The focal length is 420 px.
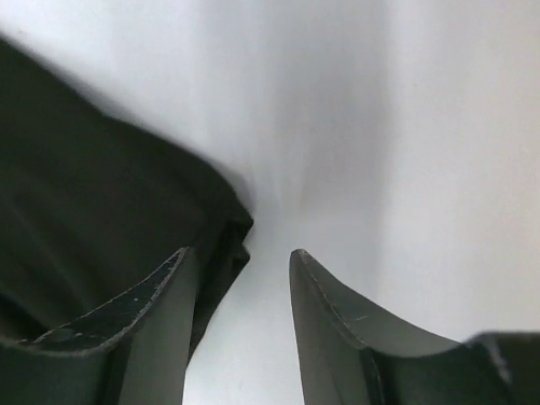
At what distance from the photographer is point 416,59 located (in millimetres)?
140

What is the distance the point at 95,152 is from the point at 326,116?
0.100 metres

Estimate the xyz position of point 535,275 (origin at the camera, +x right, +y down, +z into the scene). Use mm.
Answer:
(90, 25, 149)

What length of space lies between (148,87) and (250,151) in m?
0.049

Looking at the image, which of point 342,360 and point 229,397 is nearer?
point 342,360

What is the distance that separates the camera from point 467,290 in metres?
0.156

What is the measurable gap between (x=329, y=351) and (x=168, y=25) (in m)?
0.132

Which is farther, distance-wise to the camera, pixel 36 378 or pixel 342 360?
pixel 342 360

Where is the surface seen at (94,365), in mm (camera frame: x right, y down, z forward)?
(-22, 21, 52)

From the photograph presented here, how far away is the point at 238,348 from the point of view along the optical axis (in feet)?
0.633

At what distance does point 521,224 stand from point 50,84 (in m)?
0.191

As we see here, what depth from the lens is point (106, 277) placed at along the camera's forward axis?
0.199 m

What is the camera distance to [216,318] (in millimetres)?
192

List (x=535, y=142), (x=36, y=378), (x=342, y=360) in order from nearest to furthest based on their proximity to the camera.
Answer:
1. (x=36, y=378)
2. (x=342, y=360)
3. (x=535, y=142)

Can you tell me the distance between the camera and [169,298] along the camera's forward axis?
0.102 meters

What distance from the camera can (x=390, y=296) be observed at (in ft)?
0.543

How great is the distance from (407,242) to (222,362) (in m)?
0.103

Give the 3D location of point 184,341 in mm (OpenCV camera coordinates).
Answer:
(-25, 41, 124)

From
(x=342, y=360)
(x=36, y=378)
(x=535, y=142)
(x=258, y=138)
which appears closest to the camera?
(x=36, y=378)

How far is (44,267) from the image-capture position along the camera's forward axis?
208 millimetres

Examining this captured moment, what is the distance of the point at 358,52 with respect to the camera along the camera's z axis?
144 millimetres

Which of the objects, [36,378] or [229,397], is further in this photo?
[229,397]

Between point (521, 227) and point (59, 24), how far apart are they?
0.629 ft
